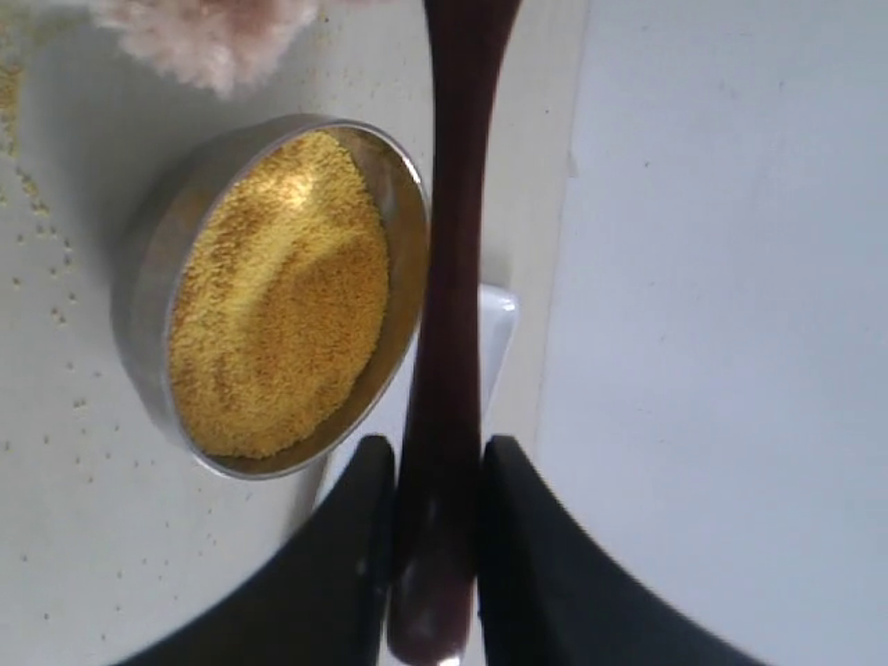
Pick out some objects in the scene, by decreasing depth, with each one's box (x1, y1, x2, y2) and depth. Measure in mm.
white plastic object: [316, 286, 519, 504]; 531 mm
yellow grain: [169, 132, 388, 458]; 281 mm
metal bowl: [111, 115, 429, 479]; 208 mm

